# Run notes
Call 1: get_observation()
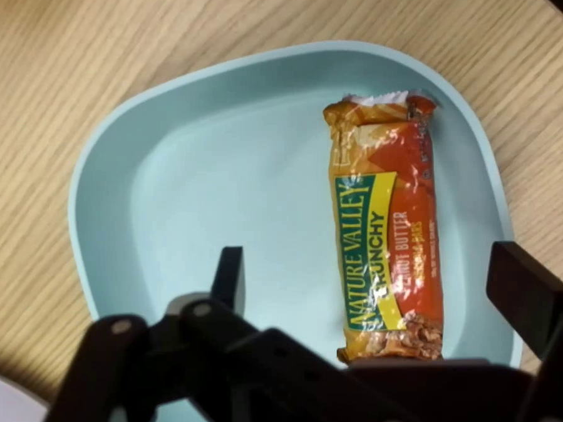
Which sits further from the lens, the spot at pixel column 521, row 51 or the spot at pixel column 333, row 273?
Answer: the spot at pixel column 333, row 273
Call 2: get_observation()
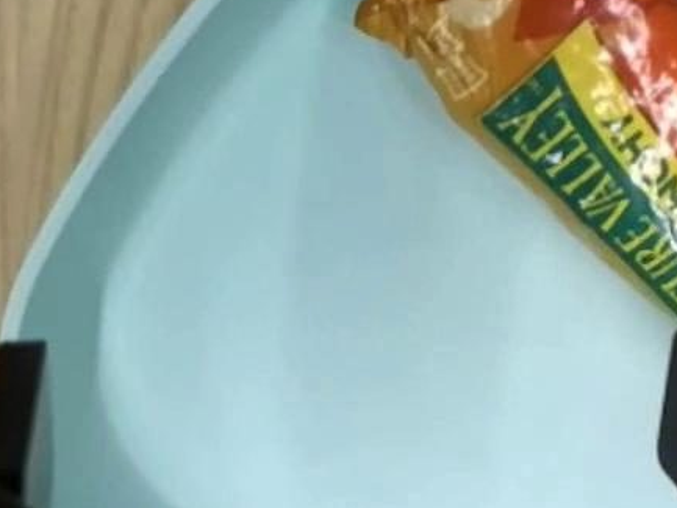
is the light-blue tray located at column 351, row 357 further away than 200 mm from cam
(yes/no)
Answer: yes
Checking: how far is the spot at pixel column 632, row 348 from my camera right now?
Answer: 255 mm
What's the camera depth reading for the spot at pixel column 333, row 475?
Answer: 259 mm
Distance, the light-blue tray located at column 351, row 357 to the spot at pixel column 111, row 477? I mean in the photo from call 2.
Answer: 60 mm
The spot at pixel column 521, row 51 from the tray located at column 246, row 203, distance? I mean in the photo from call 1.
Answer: 136 mm
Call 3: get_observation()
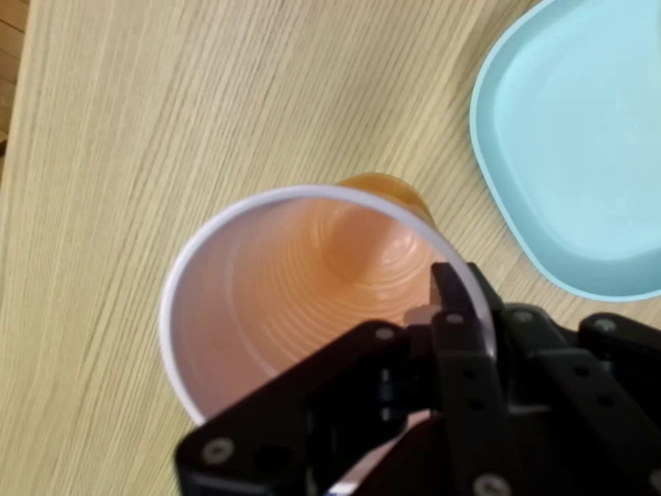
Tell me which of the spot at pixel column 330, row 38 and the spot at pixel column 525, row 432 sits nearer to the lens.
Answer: the spot at pixel column 525, row 432
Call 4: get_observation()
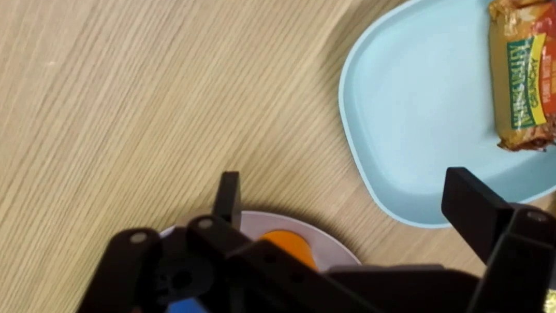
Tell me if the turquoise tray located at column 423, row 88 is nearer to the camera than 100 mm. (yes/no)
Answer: no
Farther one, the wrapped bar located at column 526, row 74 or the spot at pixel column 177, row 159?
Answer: the spot at pixel column 177, row 159
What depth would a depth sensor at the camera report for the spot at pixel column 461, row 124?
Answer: 313 mm
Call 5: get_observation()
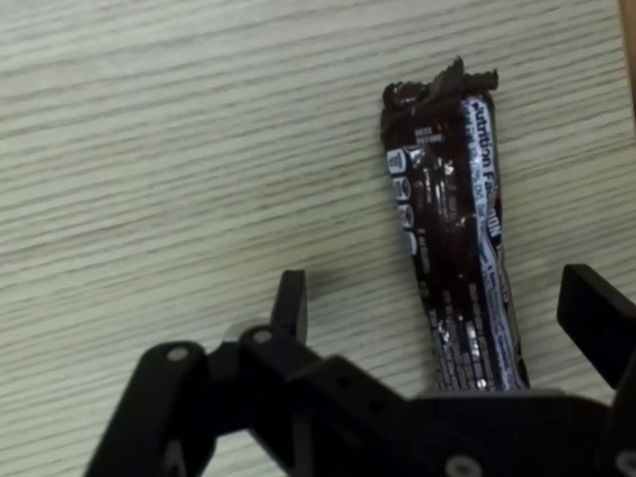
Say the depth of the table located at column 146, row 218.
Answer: 162 mm
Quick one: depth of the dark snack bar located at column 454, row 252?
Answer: 146 mm
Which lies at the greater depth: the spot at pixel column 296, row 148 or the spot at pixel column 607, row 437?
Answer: the spot at pixel column 296, row 148
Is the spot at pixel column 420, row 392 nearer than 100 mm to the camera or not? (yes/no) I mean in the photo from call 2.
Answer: no
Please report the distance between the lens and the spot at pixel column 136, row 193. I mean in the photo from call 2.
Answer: 237 mm
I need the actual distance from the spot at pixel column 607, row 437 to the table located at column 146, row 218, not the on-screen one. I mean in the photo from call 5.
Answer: 139 mm
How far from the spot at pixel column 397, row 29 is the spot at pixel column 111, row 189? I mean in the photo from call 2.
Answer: 65 mm
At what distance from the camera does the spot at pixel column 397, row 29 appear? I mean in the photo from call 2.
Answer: 224 mm
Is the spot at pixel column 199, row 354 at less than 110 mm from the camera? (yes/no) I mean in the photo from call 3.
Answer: no
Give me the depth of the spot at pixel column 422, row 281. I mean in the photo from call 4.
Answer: 93 mm
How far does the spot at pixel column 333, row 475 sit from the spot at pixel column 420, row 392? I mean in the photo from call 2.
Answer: 27 mm
